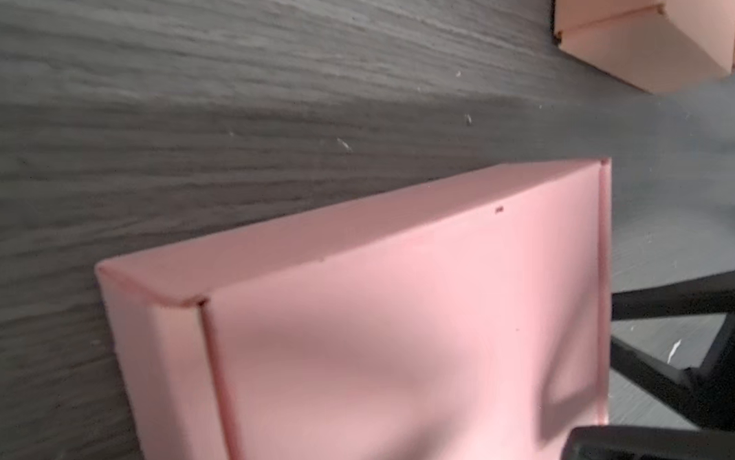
Question: Give the depth of the box located at (x=366, y=389) relative to the camera. Tell me briefly.
Answer: The range from the camera to the box located at (x=366, y=389) is 8.6cm.

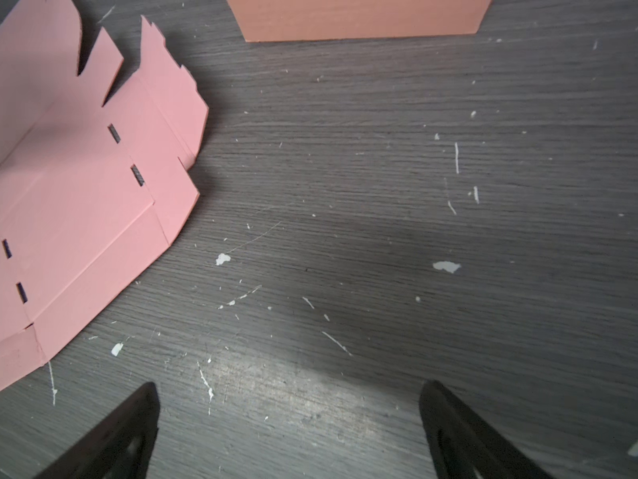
Question: Give the depth of the flat pink cut-out sheet located at (x=71, y=216) relative to the camera. Tell me briefly.
Answer: The range from the camera to the flat pink cut-out sheet located at (x=71, y=216) is 20.6cm.

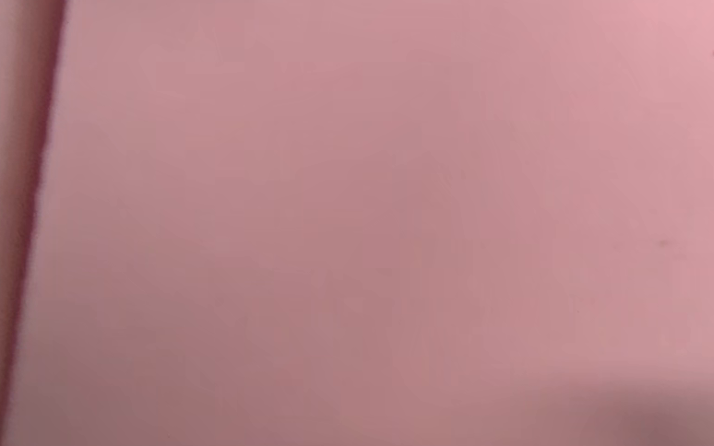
Question: Give the depth of the pink box located at (x=488, y=206) relative to the camera. Tell me briefly.
Answer: The range from the camera to the pink box located at (x=488, y=206) is 8.2cm.

